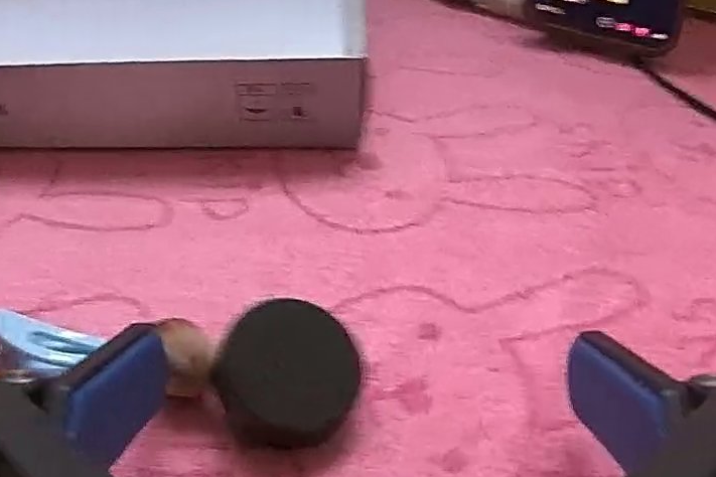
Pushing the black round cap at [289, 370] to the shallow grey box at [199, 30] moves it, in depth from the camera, farther
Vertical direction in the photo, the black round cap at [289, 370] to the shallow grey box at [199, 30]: up.
